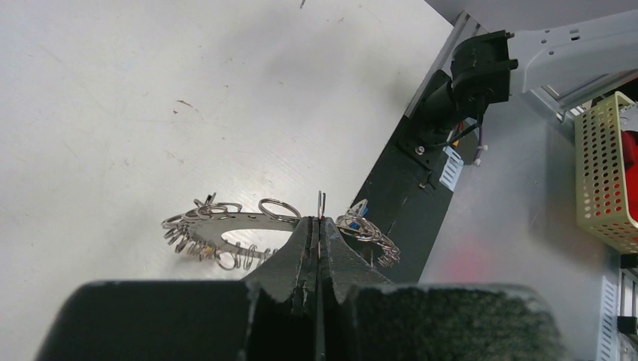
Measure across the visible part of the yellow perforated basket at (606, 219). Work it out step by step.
Real size ≈ 27.6 cm
Edge pixels: (602, 101), (608, 243)
Apparent size = √((608 − 602)² + (243 − 101)²) = 142 px
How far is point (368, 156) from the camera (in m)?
0.450
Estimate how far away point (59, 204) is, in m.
0.295
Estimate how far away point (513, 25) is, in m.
0.645
